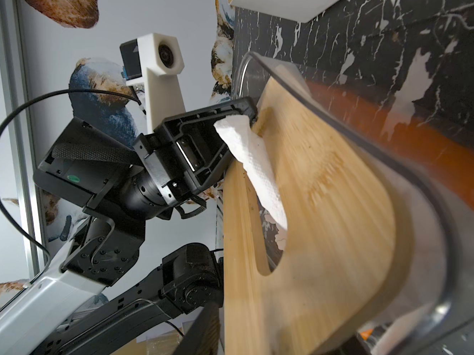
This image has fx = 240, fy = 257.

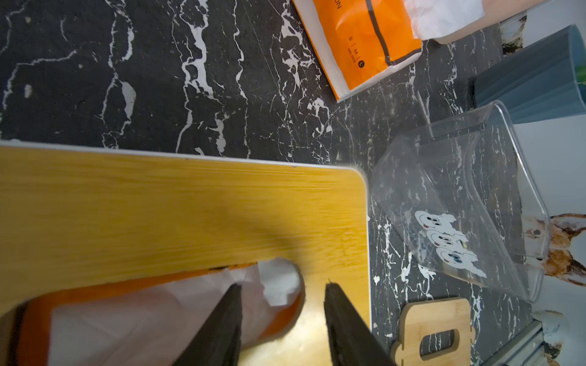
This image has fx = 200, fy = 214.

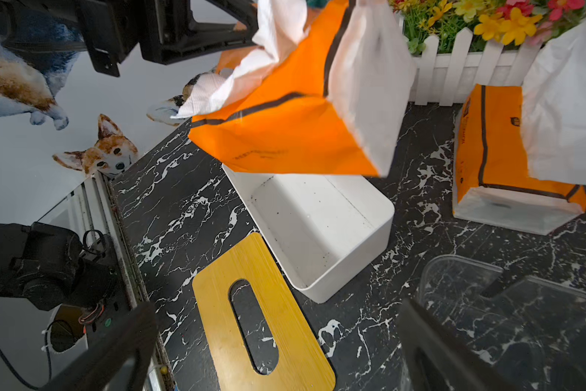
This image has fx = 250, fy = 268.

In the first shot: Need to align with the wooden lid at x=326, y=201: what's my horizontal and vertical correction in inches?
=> right by 0.8 / up by 1.6
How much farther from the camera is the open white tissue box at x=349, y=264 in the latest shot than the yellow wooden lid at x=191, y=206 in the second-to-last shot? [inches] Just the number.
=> 7.2
